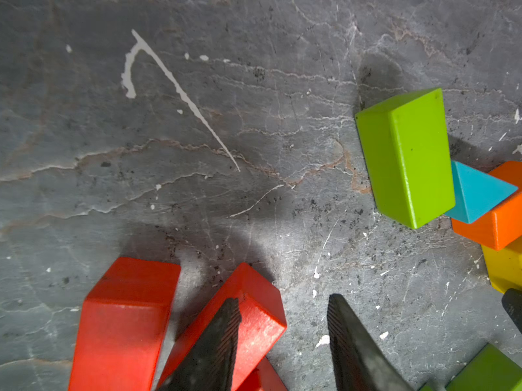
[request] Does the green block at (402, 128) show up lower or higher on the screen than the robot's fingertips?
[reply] higher
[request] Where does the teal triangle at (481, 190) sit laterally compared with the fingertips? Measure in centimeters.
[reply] 11.0 to the right
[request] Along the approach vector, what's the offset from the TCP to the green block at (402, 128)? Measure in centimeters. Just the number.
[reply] 3.8
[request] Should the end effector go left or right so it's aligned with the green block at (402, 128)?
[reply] right
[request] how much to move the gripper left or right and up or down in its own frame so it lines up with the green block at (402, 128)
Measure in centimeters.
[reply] 5.4 to the right; 6.6 up
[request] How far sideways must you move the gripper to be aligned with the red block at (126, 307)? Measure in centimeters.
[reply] 6.0 to the left
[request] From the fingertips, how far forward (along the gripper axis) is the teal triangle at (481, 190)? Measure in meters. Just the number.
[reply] 0.046
